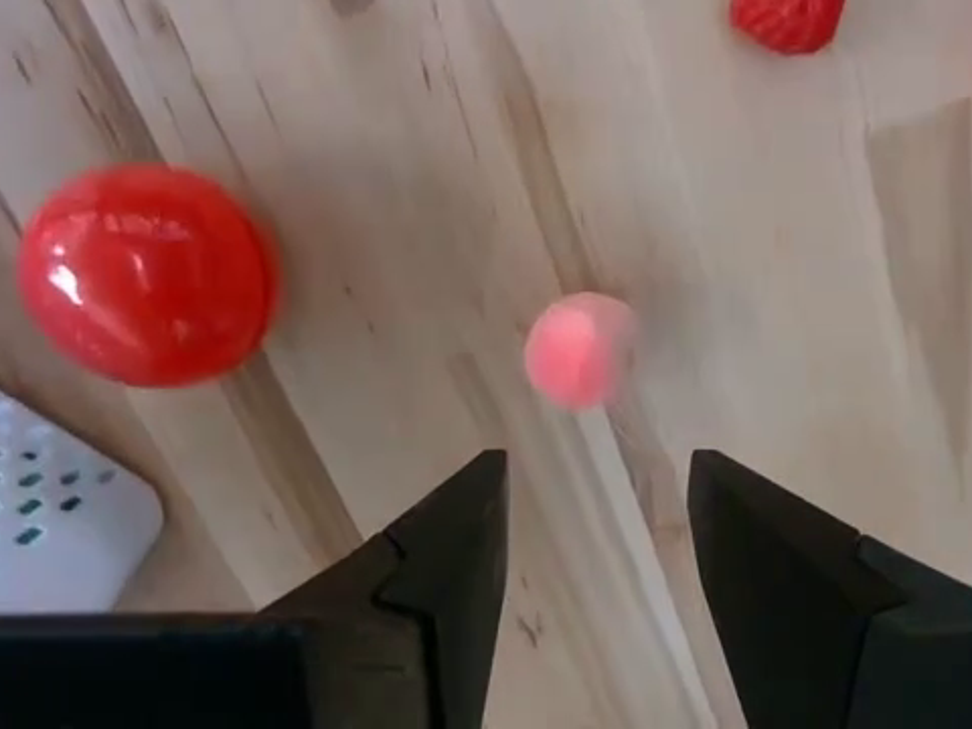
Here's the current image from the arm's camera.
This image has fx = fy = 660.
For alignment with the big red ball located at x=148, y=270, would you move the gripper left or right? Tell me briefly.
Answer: Should be left.
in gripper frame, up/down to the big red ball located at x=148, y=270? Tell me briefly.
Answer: You need 0.027 m up.
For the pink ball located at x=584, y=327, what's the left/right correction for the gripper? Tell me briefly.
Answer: Roughly 0.002 m to the left.
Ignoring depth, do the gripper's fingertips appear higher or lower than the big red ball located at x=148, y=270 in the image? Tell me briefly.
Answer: The gripper's fingertips are lower in the image.
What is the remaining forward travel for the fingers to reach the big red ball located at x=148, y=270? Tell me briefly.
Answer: It's 0.047 m.
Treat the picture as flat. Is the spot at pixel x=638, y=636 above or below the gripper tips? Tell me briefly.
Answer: In the picture, the spot at pixel x=638, y=636 is below the gripper tips.
